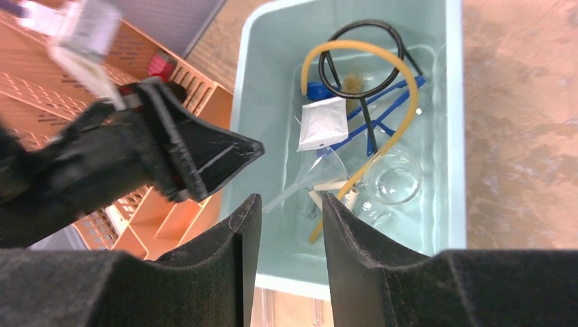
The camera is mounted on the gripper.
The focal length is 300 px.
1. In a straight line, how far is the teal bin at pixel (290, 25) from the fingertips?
25.4 cm
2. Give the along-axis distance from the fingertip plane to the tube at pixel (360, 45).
17.1 cm
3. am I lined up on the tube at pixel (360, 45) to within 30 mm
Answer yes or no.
no
